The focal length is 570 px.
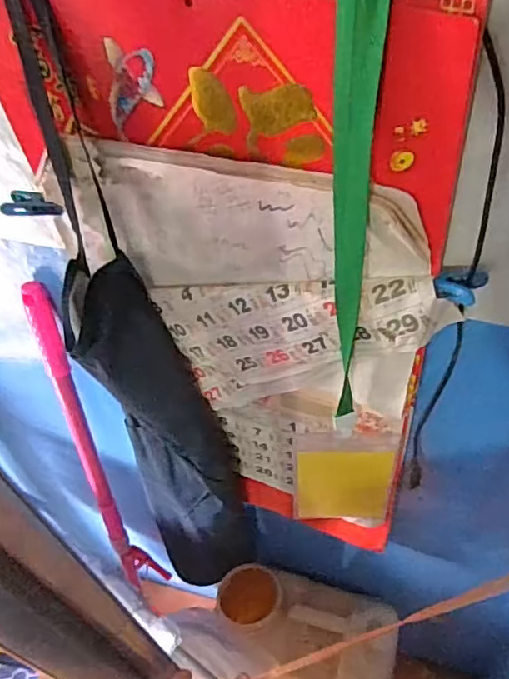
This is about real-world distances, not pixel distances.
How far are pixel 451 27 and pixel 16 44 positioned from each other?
1.008 feet

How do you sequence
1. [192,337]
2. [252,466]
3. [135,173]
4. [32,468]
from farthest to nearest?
[32,468], [252,466], [192,337], [135,173]

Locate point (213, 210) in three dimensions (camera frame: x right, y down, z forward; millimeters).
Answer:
(-32, -101, 492)

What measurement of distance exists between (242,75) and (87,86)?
0.415 feet

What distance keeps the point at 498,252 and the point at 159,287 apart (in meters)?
0.314

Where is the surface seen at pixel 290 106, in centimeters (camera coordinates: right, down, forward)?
(2.6, -15.5, 42.0)

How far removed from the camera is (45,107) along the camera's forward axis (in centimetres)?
49.0

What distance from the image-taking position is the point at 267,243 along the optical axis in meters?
0.498

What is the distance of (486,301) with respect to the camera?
473 mm

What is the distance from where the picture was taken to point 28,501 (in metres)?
1.110

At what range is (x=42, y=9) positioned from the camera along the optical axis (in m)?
0.440

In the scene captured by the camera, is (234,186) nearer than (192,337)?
Yes

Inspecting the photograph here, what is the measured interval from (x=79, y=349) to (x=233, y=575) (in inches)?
23.33

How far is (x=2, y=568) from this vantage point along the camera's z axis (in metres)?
0.193

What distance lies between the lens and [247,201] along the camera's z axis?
0.469 meters

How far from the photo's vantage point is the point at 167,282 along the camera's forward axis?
0.580 meters

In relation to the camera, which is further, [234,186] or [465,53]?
[234,186]

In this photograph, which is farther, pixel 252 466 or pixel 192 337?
pixel 252 466

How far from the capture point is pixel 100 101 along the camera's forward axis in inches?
18.73

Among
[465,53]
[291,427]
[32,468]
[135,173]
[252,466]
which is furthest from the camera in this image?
[32,468]

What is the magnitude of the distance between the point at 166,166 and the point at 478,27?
0.244 meters

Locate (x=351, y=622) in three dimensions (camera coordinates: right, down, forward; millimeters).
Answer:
(165, 485, 910)

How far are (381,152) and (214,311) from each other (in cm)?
22.4
